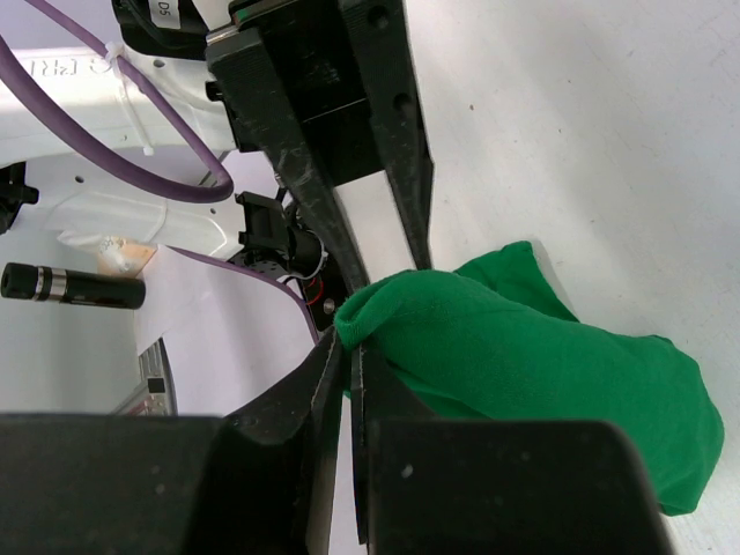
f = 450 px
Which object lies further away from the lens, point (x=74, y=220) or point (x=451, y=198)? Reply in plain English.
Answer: When point (x=74, y=220) and point (x=451, y=198) are compared by camera distance, the farther is point (x=451, y=198).
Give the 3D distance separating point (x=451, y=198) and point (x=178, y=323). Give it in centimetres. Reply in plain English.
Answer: Point (x=451, y=198) and point (x=178, y=323) are 61.2 cm apart.
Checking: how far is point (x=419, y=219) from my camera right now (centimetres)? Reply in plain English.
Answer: Point (x=419, y=219) sits 19.0 cm from the camera.
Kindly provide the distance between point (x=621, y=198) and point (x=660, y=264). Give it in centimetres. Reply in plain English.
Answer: The actual distance between point (x=621, y=198) and point (x=660, y=264) is close to 6.5 cm.
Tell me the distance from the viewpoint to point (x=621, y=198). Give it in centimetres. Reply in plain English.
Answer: The z-distance from the camera to point (x=621, y=198) is 38.1 cm.
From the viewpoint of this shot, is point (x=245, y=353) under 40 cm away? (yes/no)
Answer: No
